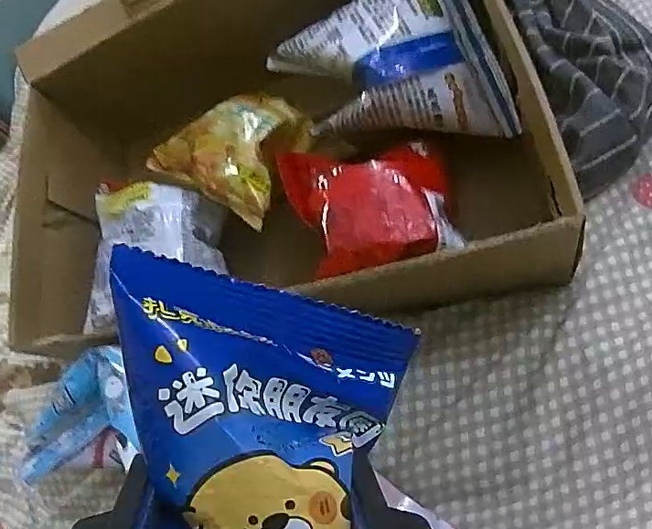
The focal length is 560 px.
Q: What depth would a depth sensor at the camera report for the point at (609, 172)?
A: ~26.6 cm
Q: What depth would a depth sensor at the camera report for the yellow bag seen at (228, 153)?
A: ~29.6 cm
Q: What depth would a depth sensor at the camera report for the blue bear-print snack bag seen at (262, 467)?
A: ~9.7 cm
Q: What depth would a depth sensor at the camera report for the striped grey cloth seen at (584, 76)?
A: ~27.2 cm
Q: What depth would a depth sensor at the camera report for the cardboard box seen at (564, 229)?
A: ~18.8 cm
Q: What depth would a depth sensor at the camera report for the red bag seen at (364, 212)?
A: ~25.2 cm
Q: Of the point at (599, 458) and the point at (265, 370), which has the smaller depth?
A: The point at (265, 370)
